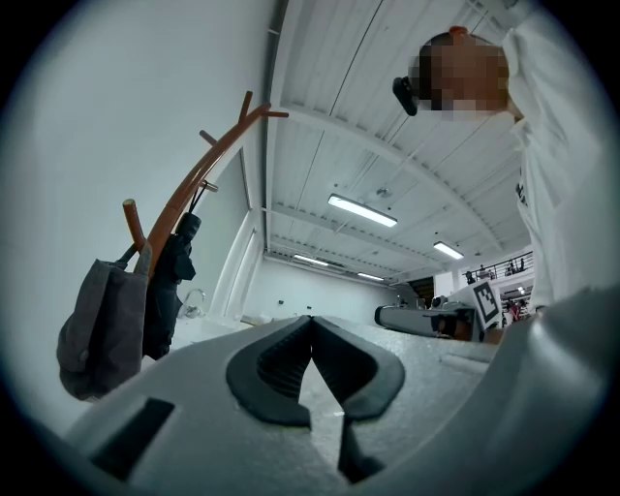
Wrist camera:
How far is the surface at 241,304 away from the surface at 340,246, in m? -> 2.92 metres
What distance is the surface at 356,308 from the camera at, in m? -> 4.30 metres
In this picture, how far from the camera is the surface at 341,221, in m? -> 3.04 metres
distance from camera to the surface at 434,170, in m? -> 1.46 metres
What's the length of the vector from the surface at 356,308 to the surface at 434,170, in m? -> 4.14 metres
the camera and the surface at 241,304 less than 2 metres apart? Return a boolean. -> false
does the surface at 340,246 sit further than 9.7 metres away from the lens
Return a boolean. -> false
